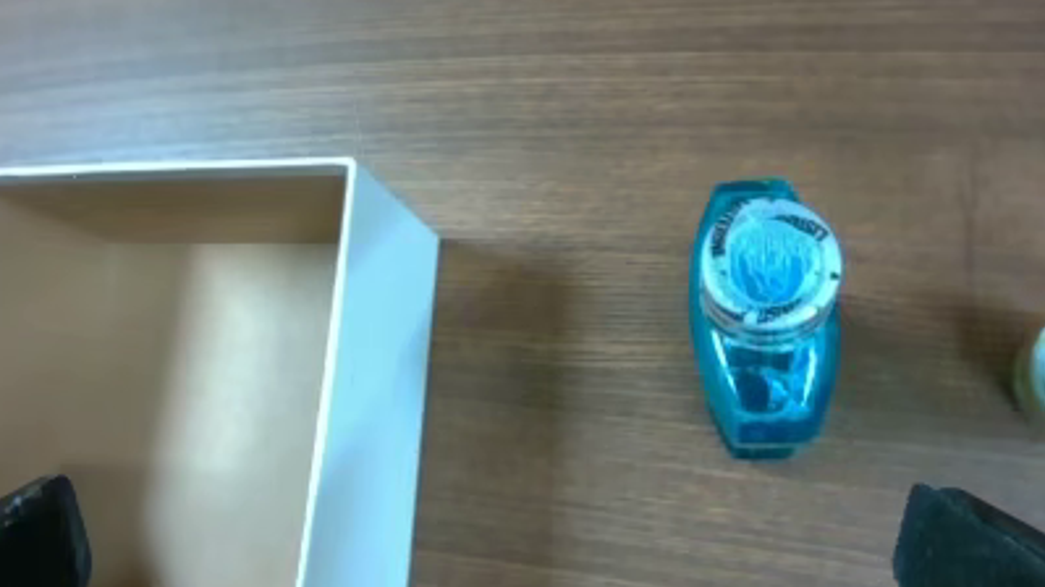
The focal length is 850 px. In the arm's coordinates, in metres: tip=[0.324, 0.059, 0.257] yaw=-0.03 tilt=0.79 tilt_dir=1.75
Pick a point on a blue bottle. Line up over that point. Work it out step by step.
Blue bottle: at (768, 250)
Where the gripper would land: (652, 514)
Offset right in the image ≈ 0.039 m
Offset up in the image ≈ 0.058 m
Image right, in the arm's axes = (cos(yaw), sin(yaw)) = (cos(-0.03), sin(-0.03)) = (1.000, -0.030)
Image up, in the arm's axes = (-sin(yaw), cos(yaw)) = (0.030, 1.000)
Move = offset right · image right + offset up · image up = 0.039 · (1.000, -0.030) + 0.058 · (0.030, 1.000) = (0.041, 0.057) m
New position = tip + move = (0.324, 0.059) + (0.041, 0.057) = (0.365, 0.116) m
Length of the move = √(0.041² + 0.057²) = 0.070 m
Lined up already (within 0.02 m)? 0.070 ≥ 0.02, so no
